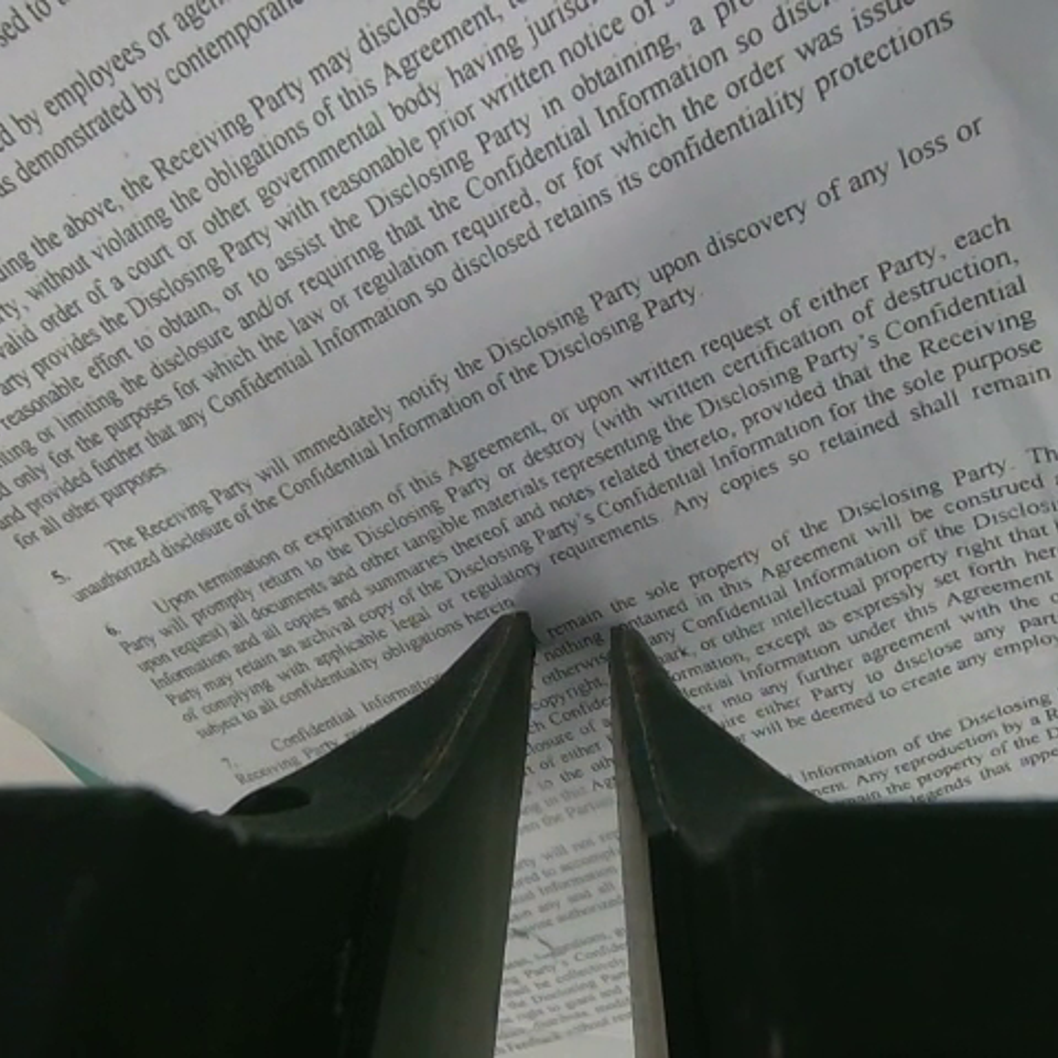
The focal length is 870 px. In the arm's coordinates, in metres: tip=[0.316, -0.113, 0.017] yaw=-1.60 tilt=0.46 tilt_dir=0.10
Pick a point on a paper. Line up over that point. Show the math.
Paper: pixel (807, 340)
Going straight down, the gripper lands at: (565, 641)
Error right in the picture ~ 0.036 m
Error up in the picture ~ 0.053 m
Picture right, in the arm's axes = (cos(yaw), sin(yaw)) = (cos(-1.60), sin(-1.60)) = (-0.029, -1.000)
Picture up, in the arm's axes = (-sin(yaw), cos(yaw)) = (1.000, -0.029)
Move = error right * picture right + error up * picture up = 0.036 * (-0.029, -1.000) + 0.053 * (1.000, -0.029) = (0.052, -0.038) m
New position = tip + move = (0.316, -0.113) + (0.052, -0.038) = (0.368, -0.151) m
Length of the move = sqrt(0.052**2 + (-0.038)**2) = 0.064 m
Lined up before the move (within 0.02 m)? 0.064 >= 0.02, so no
